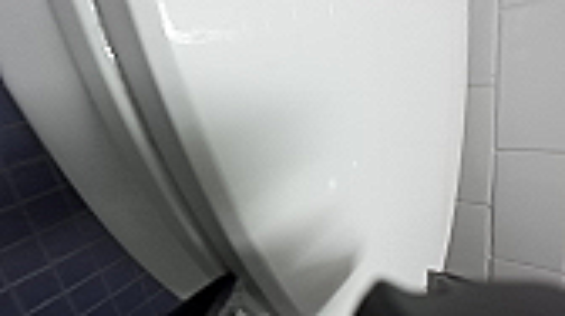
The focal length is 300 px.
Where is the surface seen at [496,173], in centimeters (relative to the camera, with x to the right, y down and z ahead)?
(29.2, 0.9, 40.2)

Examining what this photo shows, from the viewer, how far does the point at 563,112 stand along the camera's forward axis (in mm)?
347

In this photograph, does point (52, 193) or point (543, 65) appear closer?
point (543, 65)

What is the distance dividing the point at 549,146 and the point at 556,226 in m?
0.100

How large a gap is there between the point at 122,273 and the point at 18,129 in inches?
10.84

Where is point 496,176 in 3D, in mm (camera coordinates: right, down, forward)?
(292, 13, 403)

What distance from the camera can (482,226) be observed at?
1.395ft

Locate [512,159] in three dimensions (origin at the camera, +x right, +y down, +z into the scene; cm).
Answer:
(30.3, -0.9, 38.7)

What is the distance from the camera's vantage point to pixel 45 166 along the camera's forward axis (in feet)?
1.417

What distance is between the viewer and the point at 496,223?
1.345 ft

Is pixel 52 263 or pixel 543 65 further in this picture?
pixel 52 263

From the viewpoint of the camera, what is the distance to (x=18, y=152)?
16.09 inches

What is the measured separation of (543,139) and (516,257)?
6.34 inches

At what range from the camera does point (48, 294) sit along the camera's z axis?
0.441 metres

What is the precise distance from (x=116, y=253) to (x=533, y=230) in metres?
0.620

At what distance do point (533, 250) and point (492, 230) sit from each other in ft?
0.158

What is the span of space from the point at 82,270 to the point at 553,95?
0.688 m

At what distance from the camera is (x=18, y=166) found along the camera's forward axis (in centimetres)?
40.9

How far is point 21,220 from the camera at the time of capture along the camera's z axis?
41.4 cm

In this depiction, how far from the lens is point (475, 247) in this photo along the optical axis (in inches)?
17.49
